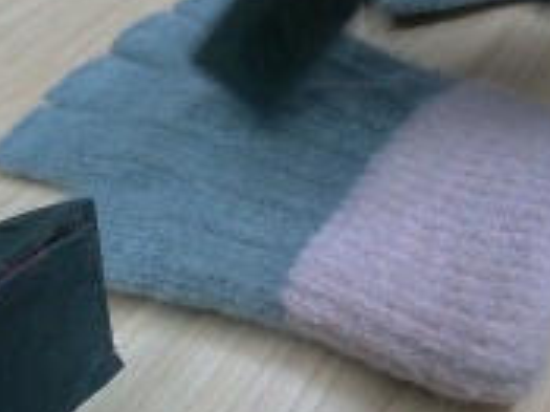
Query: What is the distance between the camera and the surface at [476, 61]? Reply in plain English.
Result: From the lens, the surface at [476, 61] is about 0.205 metres away.
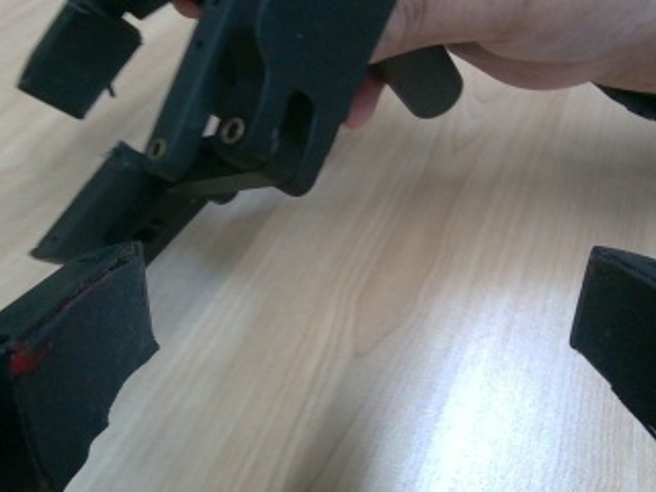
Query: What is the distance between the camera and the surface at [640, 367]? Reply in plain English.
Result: From the lens, the surface at [640, 367] is about 0.077 metres away.
